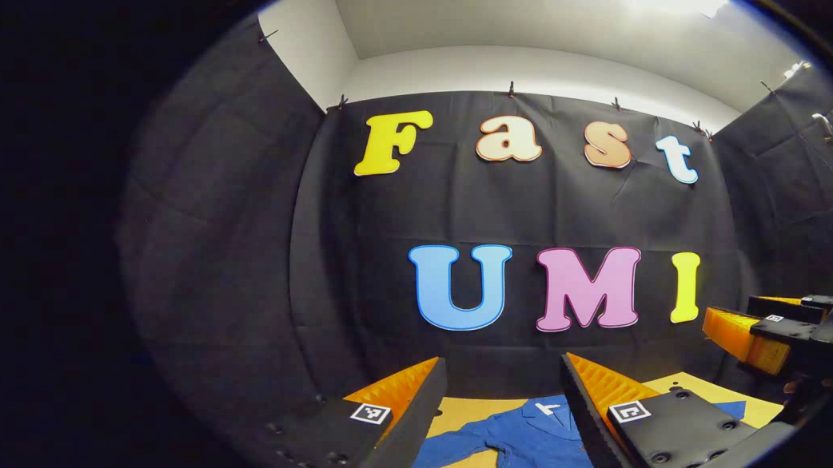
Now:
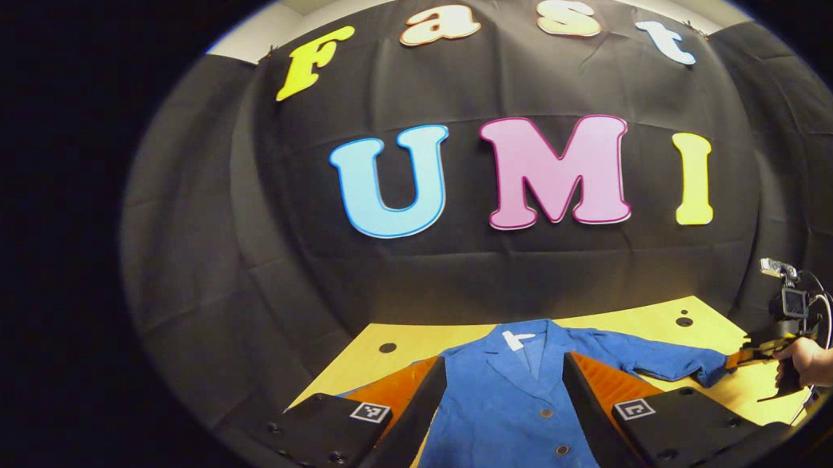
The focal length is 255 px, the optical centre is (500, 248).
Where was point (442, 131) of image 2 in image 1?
[507, 252]
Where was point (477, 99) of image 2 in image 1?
[536, 226]
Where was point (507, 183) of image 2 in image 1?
[553, 298]
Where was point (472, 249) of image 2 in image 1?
[518, 344]
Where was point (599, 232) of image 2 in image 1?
[613, 332]
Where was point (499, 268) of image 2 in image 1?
[538, 358]
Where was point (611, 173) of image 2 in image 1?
[626, 292]
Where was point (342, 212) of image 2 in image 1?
[413, 303]
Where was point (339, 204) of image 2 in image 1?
[411, 296]
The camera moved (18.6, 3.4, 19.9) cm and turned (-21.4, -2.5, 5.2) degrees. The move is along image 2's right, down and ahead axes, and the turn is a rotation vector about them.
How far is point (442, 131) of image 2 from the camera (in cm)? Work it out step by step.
Match in image 1: (507, 252)
Lens distortion: too large to triangulate
Depth by eye ≈ 53.7 cm
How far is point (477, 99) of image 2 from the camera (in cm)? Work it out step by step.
Match in image 1: (536, 226)
Lens distortion: too large to triangulate
Depth by eye ≈ 51.1 cm
